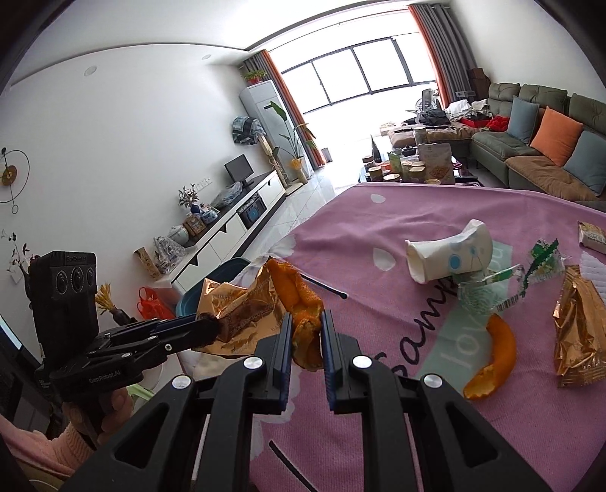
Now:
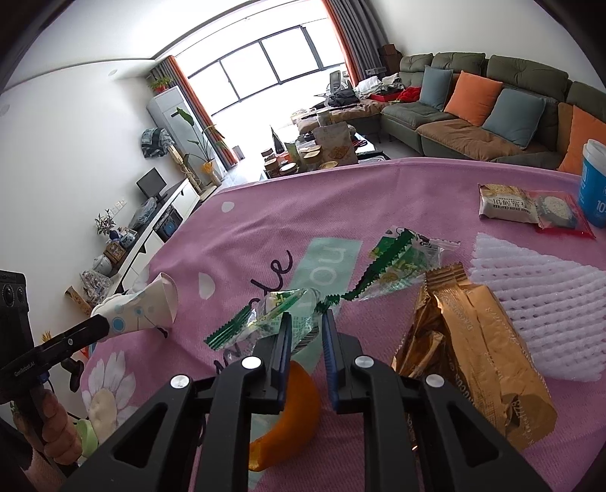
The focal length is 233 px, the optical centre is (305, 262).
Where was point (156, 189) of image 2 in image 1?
[243, 174]
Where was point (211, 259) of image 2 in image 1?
[384, 238]
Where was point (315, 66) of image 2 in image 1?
[405, 81]
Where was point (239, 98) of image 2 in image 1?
[330, 102]
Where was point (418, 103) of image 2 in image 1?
[506, 134]
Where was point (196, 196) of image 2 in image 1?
[281, 189]
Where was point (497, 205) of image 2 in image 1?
[590, 238]
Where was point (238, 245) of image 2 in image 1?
[409, 231]
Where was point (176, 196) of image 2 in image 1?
[263, 185]
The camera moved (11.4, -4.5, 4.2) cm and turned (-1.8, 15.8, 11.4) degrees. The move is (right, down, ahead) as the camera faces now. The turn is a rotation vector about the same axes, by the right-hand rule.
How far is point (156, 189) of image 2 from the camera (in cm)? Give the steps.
In image 1: (243, 174)
Lens distortion: too large to triangulate
Depth ≈ 227.4 cm
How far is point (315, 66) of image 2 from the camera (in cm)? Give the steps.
In image 1: (405, 81)
Lens distortion: too large to triangulate
Depth ≈ 344.7 cm
